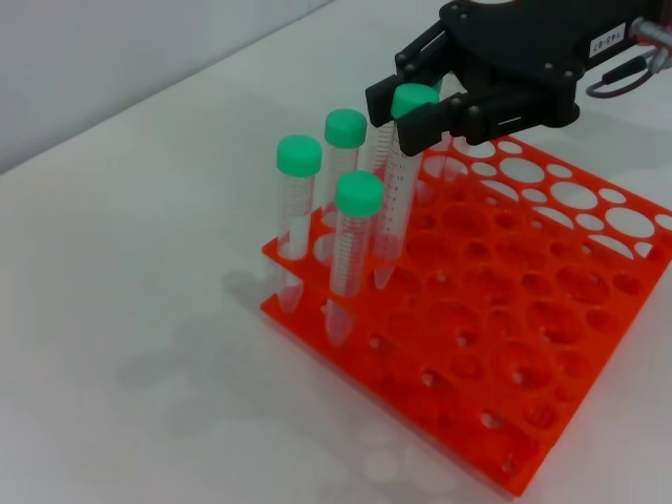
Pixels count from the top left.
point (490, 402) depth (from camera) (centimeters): 28.9
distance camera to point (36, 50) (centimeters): 42.6
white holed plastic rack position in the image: Not in view
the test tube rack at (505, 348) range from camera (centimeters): 32.6
